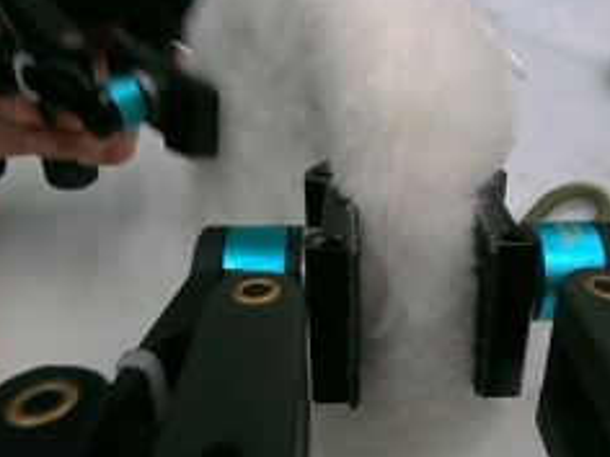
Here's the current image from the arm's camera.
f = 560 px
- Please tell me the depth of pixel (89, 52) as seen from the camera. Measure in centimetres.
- 17.3cm
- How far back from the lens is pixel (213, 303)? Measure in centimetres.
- 7.2cm
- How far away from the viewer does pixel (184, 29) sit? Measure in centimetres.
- 21.1cm
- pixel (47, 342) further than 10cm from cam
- yes
